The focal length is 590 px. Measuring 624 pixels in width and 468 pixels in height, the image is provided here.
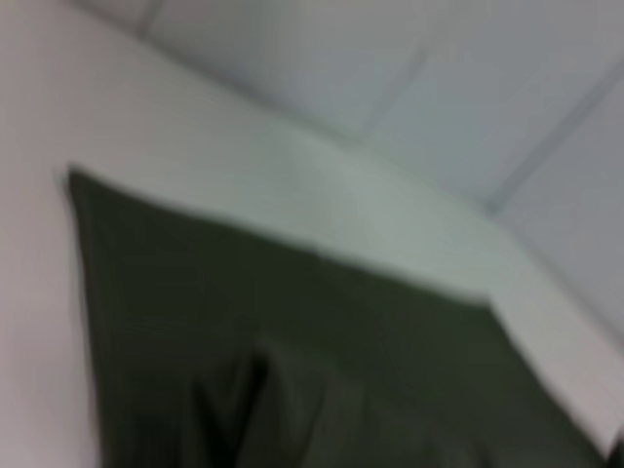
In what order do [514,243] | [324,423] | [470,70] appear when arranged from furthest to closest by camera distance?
1. [514,243]
2. [470,70]
3. [324,423]

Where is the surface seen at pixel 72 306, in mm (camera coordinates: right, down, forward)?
(-132, 39, 340)

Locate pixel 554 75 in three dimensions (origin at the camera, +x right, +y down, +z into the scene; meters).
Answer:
(0.413, -0.269, 0.996)

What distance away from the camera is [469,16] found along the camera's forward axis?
0.888m

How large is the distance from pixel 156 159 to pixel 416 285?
1.044 feet

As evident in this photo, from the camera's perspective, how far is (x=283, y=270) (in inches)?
20.38

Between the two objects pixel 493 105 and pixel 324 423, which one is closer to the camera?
pixel 324 423

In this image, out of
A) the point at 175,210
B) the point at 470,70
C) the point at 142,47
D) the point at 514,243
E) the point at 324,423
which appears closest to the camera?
the point at 324,423

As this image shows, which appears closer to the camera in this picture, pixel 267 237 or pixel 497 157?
pixel 267 237

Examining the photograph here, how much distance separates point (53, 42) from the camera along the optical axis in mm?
631

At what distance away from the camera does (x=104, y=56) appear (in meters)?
0.688

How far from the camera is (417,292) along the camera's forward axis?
658 mm

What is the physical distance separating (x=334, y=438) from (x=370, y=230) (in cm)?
39.1

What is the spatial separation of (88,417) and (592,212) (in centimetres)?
95.3

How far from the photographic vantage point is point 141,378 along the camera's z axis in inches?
12.67

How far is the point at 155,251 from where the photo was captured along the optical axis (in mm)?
428

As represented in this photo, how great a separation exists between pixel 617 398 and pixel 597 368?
5.8 centimetres

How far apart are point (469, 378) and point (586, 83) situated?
0.695 metres

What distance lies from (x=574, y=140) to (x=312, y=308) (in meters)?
0.802

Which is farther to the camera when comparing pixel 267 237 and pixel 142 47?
pixel 142 47

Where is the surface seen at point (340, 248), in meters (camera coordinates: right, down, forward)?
(0.038, 0.012, 0.635)

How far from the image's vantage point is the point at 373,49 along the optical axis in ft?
2.866

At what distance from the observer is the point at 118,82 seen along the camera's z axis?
64.7 cm
